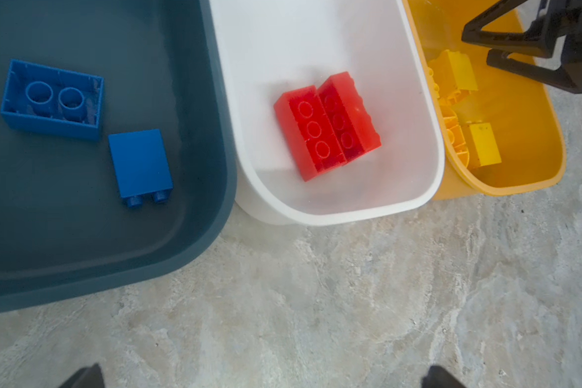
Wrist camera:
Q: After swapping the positions of the red lego located at (313, 146) and the blue lego located at (50, 98) in an editor, which side of the blue lego located at (50, 98) is the red lego located at (313, 146) on, right or left?
A: left
Q: After turning this image 90 degrees to the right, is the blue lego located at (50, 98) in the top or bottom half?
A: top
